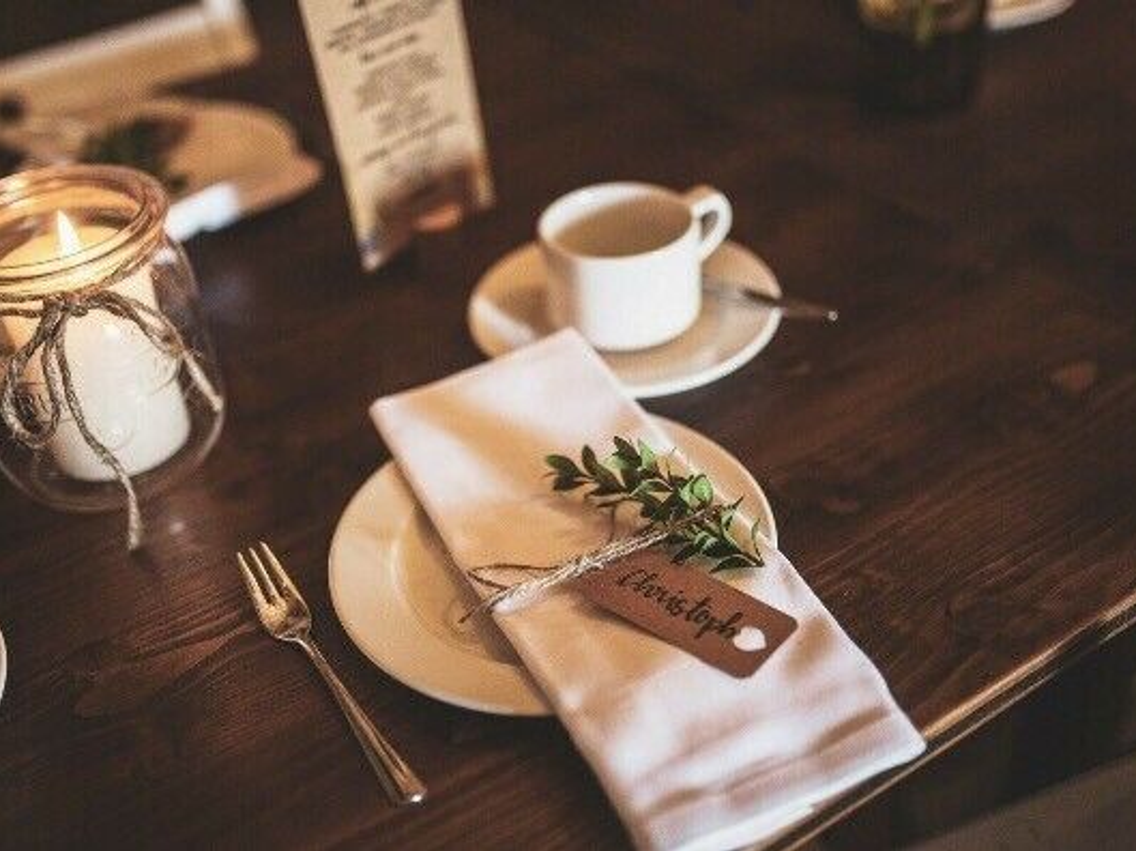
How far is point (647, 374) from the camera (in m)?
0.834
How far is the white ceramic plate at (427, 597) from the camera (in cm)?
65.0
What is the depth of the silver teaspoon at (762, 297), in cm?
83.5
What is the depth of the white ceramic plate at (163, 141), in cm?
106.7
